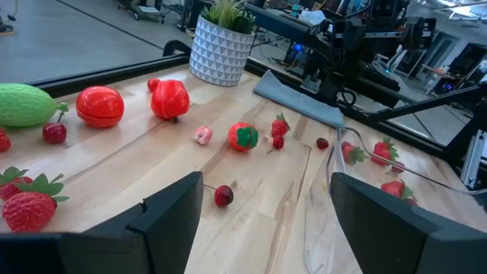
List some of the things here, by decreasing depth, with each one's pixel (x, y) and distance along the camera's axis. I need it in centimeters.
1. gray cloth: [269, 87]; 64.0 cm
2. white geometric plant pot: [219, 55]; 54.1 cm
3. clear plastic container: [436, 188]; 48.7 cm
4. red cherry: [152, 84]; 41.9 cm
5. red strawberry: [280, 126]; 41.9 cm
6. red strawberry: [278, 141]; 40.4 cm
7. red tomato: [170, 100]; 36.3 cm
8. pink garlic bulb: [202, 135]; 34.2 cm
9. red strawberry: [223, 195]; 26.1 cm
10. red strawberry: [5, 143]; 23.9 cm
11. red strawberry: [30, 210]; 19.2 cm

